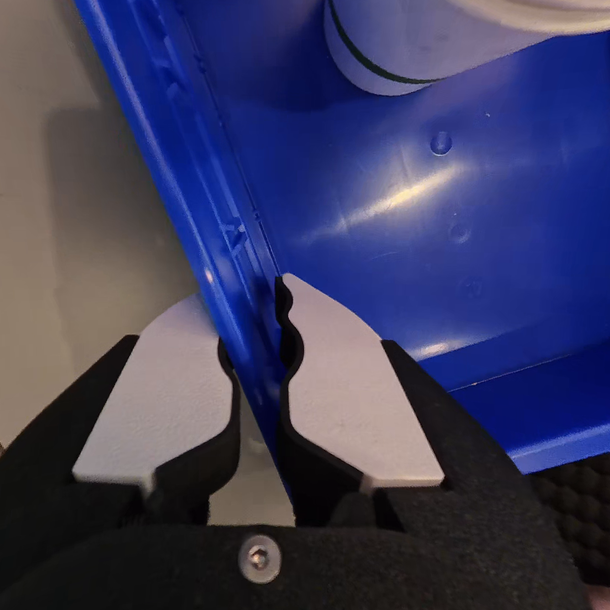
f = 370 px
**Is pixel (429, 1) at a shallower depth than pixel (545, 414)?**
Yes.

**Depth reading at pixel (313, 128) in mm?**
169 millimetres.

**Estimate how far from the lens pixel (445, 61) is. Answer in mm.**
110 millimetres.

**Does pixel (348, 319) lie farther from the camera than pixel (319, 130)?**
No.

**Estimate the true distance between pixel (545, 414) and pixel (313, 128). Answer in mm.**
172 millimetres.

